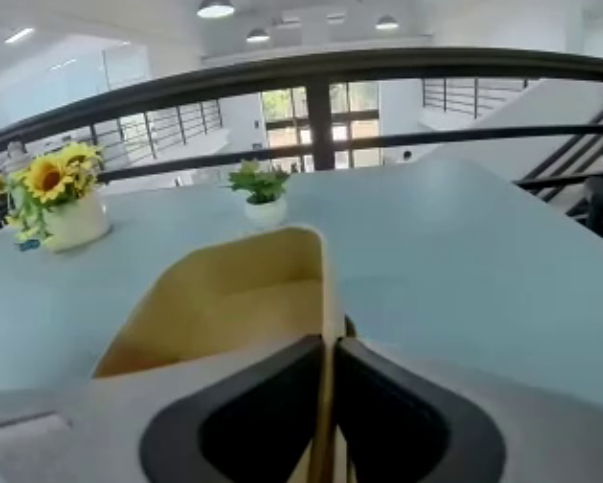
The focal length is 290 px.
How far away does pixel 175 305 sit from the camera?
0.183m

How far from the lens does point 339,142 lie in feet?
2.379

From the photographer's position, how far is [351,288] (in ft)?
0.933

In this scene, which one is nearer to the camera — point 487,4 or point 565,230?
point 565,230

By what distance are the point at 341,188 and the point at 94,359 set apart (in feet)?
1.442

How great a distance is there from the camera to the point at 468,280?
261 millimetres

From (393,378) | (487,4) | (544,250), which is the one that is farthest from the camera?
(487,4)

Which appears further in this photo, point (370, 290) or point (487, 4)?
point (487, 4)

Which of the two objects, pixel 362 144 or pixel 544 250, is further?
pixel 362 144

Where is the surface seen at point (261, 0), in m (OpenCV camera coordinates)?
(-0.883, -4.506, 4.383)

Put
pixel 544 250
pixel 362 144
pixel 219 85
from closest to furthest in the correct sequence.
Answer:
pixel 544 250 < pixel 219 85 < pixel 362 144

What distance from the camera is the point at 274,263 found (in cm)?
18.2

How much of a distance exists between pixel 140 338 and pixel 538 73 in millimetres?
996

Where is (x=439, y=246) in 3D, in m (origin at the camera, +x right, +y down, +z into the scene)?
(0.161, 0.009, 0.318)

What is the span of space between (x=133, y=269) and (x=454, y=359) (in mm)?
380

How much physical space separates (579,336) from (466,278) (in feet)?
0.379

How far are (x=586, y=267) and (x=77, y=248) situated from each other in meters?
0.718

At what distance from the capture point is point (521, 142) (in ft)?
6.815

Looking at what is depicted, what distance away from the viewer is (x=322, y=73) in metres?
0.620

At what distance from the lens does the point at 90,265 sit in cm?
38.9

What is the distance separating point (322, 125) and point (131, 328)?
65.4 centimetres

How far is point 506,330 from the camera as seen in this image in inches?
7.90

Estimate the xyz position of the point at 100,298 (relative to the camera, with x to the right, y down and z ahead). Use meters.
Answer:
(-0.240, 0.073, 0.319)
